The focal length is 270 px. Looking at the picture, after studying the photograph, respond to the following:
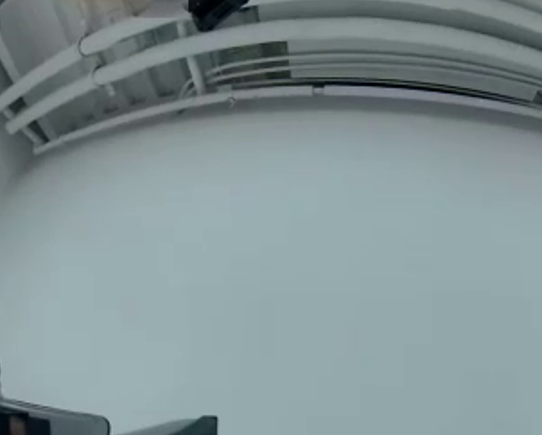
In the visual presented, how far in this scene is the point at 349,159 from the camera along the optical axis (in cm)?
97.4

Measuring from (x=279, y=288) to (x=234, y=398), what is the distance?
277 millimetres

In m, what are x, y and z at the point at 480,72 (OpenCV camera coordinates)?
(0.897, -0.767, 1.021)

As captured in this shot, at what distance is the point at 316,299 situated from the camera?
0.623m

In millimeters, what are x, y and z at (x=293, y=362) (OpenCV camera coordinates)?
(33, 305, 533)

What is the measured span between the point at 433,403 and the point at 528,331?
1.041 feet

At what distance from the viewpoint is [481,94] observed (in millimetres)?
1089

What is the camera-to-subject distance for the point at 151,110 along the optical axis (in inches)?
58.57

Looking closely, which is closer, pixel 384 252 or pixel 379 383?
pixel 379 383

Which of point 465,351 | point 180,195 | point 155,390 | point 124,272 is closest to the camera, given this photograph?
point 465,351

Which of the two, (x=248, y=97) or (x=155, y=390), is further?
(x=248, y=97)

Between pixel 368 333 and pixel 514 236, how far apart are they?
21.83 inches

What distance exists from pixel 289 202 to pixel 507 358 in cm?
75.2

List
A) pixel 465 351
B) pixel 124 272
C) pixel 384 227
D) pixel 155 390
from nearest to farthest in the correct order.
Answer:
pixel 465 351 → pixel 155 390 → pixel 384 227 → pixel 124 272

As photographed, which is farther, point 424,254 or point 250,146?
point 250,146

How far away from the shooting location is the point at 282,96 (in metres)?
1.290

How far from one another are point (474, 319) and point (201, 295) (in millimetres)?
695

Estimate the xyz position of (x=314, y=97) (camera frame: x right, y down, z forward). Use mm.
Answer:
(188, -600, 1371)

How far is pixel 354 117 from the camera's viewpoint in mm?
1177

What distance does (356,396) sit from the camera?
444 millimetres

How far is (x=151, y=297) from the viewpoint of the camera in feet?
2.519

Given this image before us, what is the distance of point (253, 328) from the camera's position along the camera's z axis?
616 mm

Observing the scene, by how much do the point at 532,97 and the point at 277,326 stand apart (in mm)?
1626
